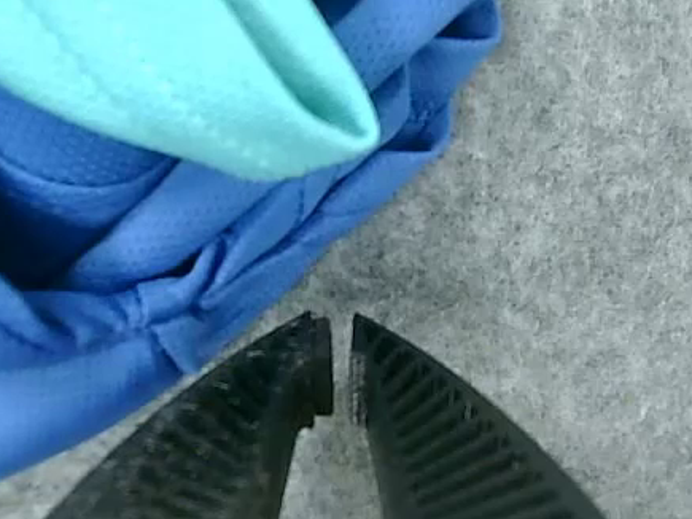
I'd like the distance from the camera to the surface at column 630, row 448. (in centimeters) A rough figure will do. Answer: 15
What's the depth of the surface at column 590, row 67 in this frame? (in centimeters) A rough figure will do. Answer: 15
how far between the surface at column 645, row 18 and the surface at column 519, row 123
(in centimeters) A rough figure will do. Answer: 4
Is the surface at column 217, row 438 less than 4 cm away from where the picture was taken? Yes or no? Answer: no
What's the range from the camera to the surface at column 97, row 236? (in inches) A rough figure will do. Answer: 5
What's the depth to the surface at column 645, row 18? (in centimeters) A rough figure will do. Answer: 15
